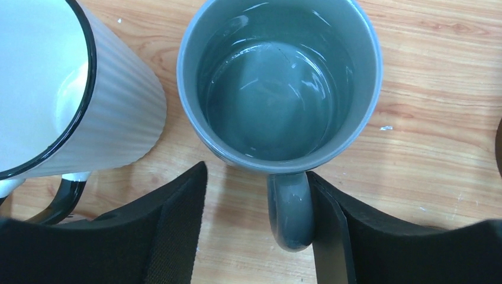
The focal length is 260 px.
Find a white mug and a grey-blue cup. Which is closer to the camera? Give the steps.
White mug: pixel (84, 103), depth ≈ 9.7 cm
Grey-blue cup: pixel (279, 67), depth ≈ 16.4 cm
Comparison: 9.7 < 16.4
Closer to the camera: white mug
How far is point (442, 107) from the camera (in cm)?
19.6
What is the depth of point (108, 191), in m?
0.190
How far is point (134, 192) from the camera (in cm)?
19.0
